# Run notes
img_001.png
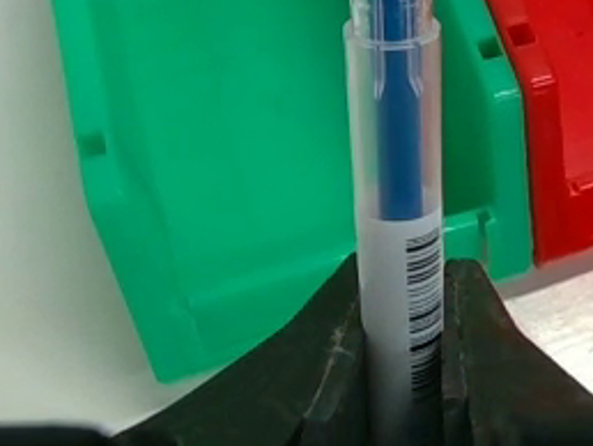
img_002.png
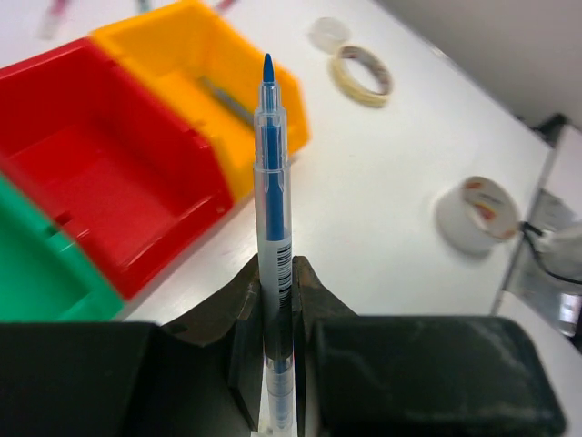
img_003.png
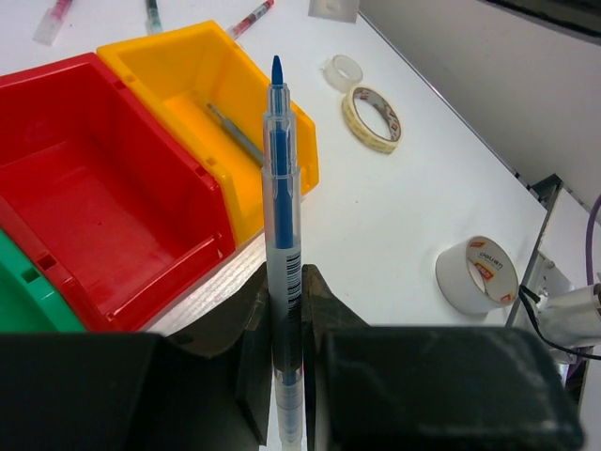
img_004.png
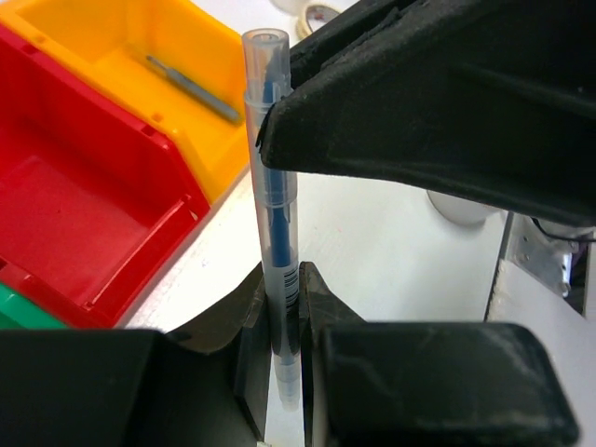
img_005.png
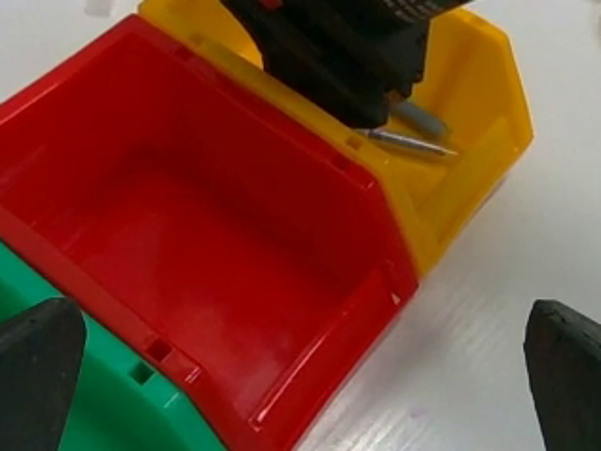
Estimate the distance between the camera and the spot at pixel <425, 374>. 353 millimeters
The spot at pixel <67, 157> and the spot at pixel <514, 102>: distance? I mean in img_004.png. 312 millimeters
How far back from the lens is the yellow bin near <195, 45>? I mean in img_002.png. 376 millimeters
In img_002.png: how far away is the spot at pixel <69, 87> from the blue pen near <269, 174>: 292 millimeters
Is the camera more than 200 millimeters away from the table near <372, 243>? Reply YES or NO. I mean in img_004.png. YES
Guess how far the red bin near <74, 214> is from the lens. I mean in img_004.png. 269 millimeters
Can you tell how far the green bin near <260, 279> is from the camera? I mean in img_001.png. 261 millimeters
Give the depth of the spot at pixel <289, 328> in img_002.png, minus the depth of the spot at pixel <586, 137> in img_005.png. -334 millimeters
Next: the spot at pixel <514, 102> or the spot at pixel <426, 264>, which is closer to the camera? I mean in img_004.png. The spot at pixel <514, 102>
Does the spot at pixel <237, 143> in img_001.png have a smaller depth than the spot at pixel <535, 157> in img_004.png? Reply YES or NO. NO
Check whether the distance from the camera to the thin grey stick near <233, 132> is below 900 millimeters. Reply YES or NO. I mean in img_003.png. YES
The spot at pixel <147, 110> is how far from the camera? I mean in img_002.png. 287 millimeters
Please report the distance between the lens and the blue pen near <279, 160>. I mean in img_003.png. 90 millimeters
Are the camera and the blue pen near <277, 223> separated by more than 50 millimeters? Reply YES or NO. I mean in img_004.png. YES
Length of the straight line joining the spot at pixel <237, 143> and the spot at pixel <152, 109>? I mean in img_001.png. 33 millimeters
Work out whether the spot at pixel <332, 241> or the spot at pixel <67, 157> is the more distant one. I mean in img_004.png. The spot at pixel <332, 241>
